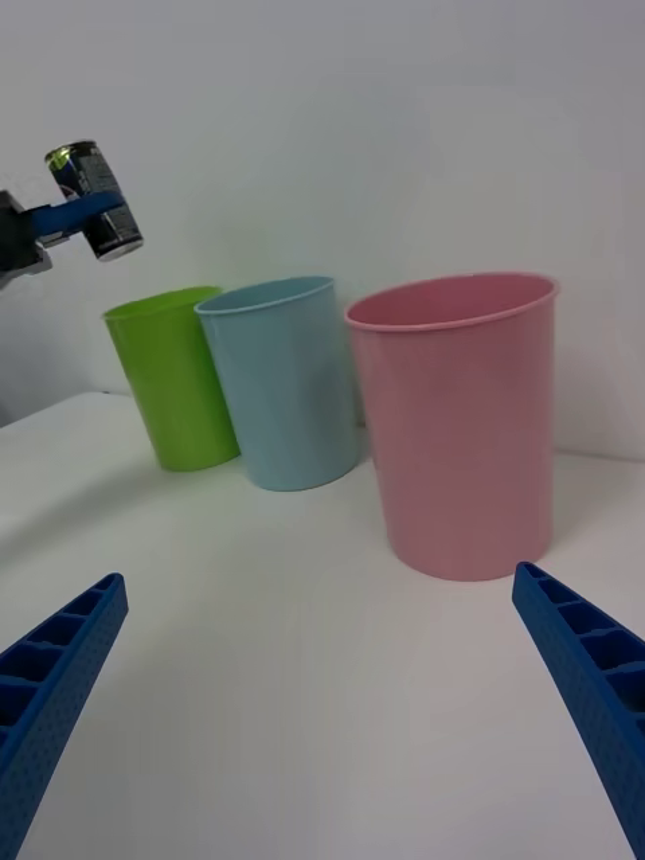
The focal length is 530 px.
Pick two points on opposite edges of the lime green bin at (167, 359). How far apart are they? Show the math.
Actual size ≈ 25.4 cm
Edge pixels: (160, 294), (203, 466)
Size in pixels = √((203 − 160)² + (466 − 294)²) = 177 px
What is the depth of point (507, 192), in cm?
46.9
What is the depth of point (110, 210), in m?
0.454
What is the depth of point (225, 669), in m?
0.403
